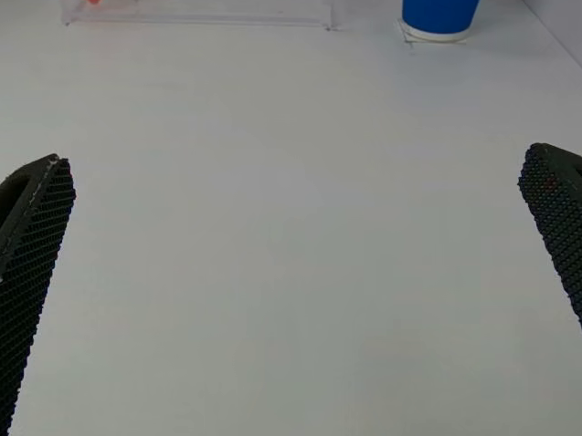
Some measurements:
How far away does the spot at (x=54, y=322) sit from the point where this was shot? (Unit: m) 0.259 m
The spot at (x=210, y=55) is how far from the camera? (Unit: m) 0.465 m
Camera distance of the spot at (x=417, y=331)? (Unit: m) 0.269 m
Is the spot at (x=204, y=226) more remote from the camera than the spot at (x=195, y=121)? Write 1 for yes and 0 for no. 0
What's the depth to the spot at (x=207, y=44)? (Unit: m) 0.480 m
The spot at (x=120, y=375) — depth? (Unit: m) 0.242 m
